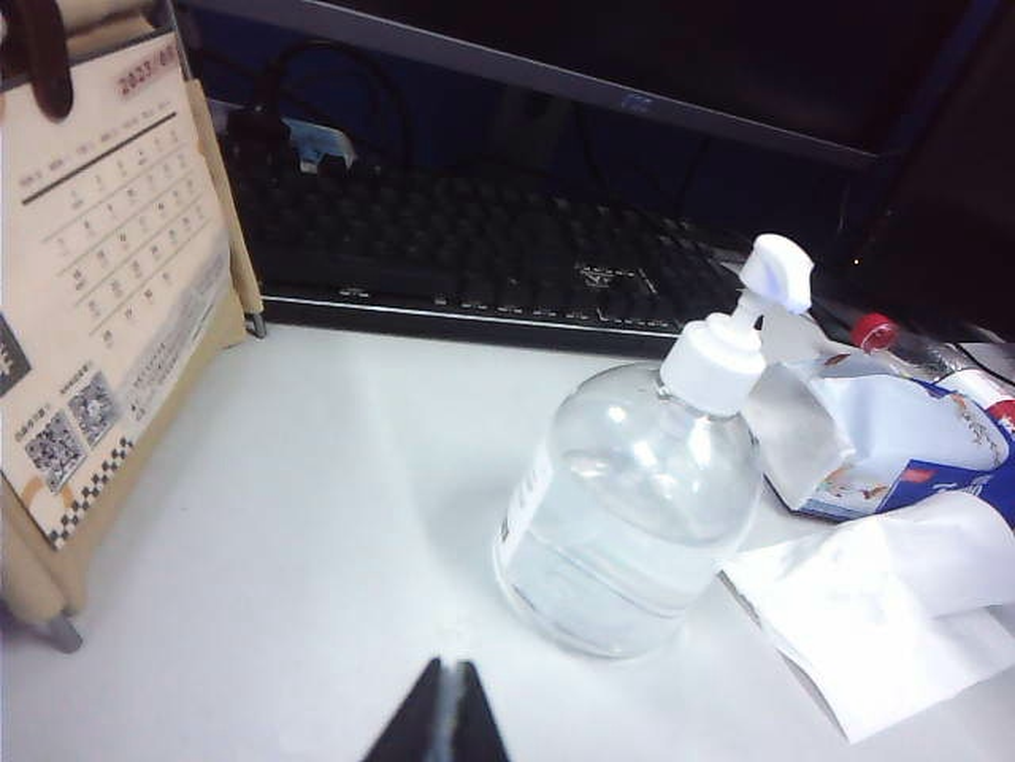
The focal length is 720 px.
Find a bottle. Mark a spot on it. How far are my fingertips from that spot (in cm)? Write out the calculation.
Where the fingertips would meet: pixel (450, 671), depth ≈ 9.5 cm
Bottle: pixel (631, 507), depth ≈ 23.9 cm
Ahead = object depth - fingertip depth = 23.9 - 9.5 = 14.4 cm
Right of the fingertips ≈ 4.6 cm
Down from the fingertips ≈ 0.3 cm
Total distance = √(ahead² + right² + down²) = √(14.4² + 4.6² + 0.3²) = 15.1 cm
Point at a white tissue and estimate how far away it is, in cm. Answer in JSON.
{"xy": [876, 602], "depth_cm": 36.2}
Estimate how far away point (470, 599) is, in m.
0.282
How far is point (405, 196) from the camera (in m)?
0.463
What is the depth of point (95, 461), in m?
0.227
